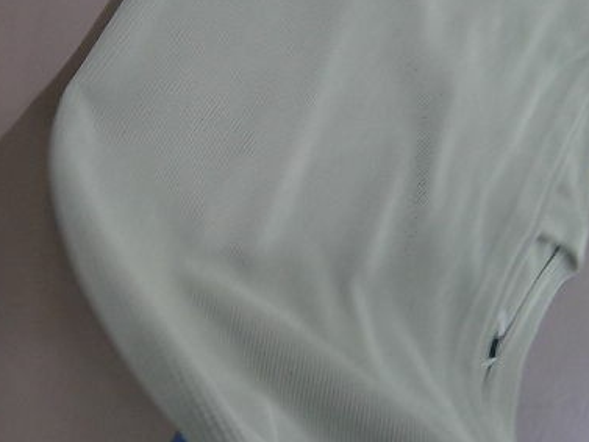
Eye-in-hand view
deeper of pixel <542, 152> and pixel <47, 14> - Pixel <542, 152>
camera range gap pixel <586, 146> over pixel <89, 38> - 190 mm
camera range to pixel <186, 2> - 331 mm
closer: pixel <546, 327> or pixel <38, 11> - Pixel <38, 11>
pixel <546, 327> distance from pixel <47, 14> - 360 mm
